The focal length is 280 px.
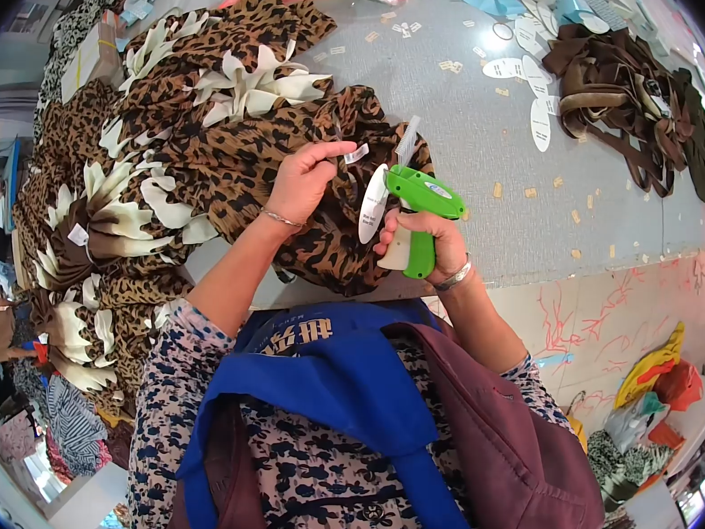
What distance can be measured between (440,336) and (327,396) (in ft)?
0.346

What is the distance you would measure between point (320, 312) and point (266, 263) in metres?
0.095

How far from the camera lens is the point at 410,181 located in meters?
0.307

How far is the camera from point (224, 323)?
0.273 metres

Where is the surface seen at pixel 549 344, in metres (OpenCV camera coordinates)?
(1.039, 0.416, 1.145)

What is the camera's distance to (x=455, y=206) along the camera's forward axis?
311mm

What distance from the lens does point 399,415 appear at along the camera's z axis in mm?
169

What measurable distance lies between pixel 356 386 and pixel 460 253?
203 millimetres

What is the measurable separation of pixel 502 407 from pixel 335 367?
0.142m

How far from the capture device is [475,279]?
0.324 m

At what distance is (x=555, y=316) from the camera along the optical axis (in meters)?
1.126

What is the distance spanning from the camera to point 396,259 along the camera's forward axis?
0.323 meters

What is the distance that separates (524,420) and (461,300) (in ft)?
0.640

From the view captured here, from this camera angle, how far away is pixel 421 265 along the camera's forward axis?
0.319 m

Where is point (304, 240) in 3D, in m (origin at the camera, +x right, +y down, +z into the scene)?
(-0.062, -0.031, 0.358)

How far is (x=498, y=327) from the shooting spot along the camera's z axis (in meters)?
0.322

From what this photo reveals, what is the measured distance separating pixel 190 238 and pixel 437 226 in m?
0.382

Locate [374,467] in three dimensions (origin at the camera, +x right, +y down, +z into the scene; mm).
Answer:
(15, 136, 148)
